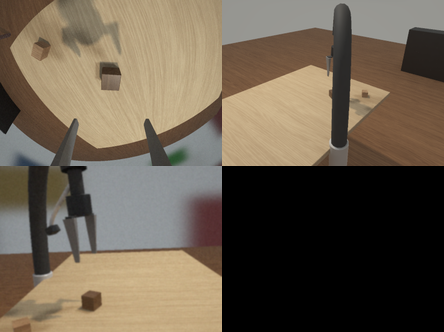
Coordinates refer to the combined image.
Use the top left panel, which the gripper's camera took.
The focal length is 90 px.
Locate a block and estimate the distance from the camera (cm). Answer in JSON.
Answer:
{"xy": [110, 78], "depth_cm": 21.4}

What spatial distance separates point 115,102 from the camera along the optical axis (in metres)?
0.315

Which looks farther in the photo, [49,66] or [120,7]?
[49,66]

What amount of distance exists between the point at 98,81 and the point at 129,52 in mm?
122

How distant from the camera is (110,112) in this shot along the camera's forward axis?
34.2cm

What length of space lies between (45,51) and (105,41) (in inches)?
6.40

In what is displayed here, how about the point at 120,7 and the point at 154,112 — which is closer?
the point at 120,7

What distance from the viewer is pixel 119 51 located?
226mm

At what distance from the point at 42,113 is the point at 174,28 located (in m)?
2.096

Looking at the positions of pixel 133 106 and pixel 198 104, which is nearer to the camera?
pixel 133 106

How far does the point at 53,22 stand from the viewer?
0.173m

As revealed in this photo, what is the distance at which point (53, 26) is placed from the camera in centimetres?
17.7

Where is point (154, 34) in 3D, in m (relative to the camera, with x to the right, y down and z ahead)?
(0.115, -0.128, 0.202)

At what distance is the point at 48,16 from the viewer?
6.32 inches

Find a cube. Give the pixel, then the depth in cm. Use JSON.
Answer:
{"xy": [40, 50], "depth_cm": 17.3}

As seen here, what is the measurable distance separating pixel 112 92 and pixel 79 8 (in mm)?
262

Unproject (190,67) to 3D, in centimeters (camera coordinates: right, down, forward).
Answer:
(29.6, -5.8, 25.1)

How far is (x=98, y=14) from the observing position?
0.175 meters

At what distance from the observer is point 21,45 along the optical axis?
18.5 cm
